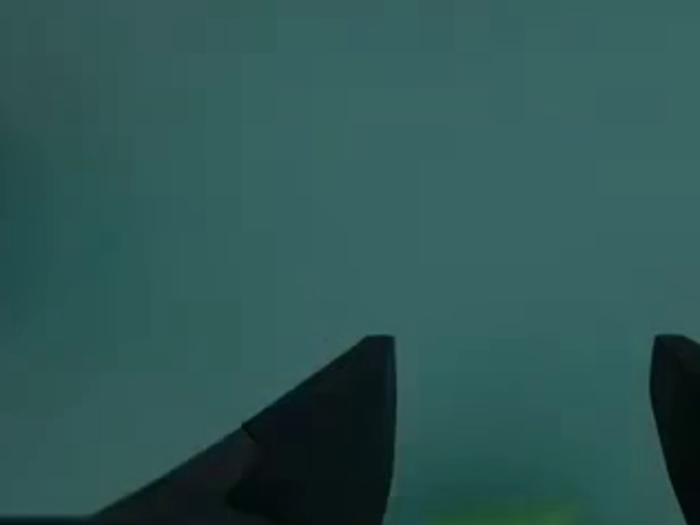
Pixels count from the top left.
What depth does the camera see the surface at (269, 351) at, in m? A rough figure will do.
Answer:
Around 0.24 meters
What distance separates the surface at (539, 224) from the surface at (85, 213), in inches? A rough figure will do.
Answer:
Around 6 inches
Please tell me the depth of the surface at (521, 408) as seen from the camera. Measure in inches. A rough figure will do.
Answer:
Around 9 inches
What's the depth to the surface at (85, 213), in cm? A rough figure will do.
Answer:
Around 27 centimeters
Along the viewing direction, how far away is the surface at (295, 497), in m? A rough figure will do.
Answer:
Around 0.06 meters
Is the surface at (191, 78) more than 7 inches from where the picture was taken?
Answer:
Yes
